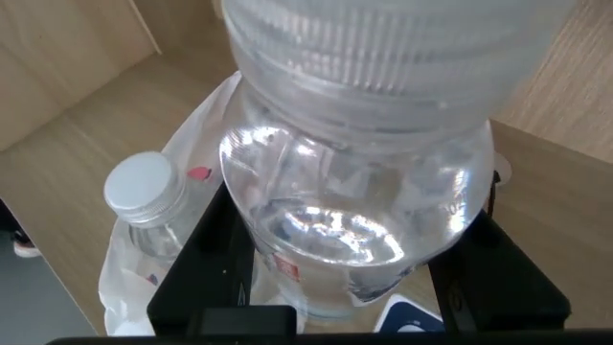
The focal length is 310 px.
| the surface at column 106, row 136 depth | 46.2 centimetres |
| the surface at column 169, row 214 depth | 16.6 centimetres |
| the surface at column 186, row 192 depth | 17.3 centimetres |
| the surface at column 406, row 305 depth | 22.7 centimetres |
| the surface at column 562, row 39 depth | 28.3 centimetres |
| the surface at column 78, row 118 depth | 49.7 centimetres |
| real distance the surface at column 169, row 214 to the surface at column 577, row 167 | 40.1 centimetres |
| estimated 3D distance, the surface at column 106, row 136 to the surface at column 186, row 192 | 37.4 centimetres |
